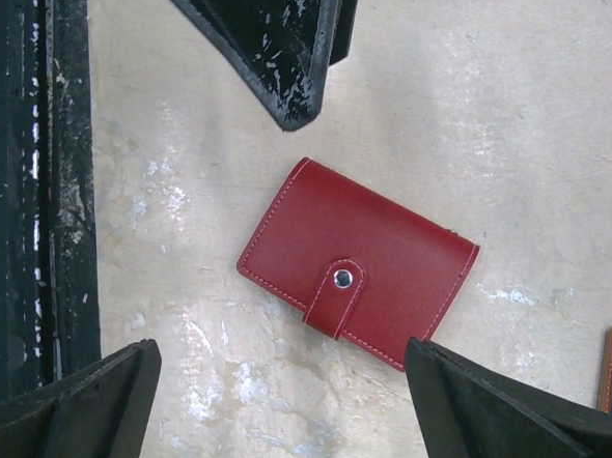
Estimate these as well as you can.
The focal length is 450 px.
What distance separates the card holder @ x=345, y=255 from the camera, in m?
Around 0.231 m
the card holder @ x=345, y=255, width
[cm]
Around 10.4 cm
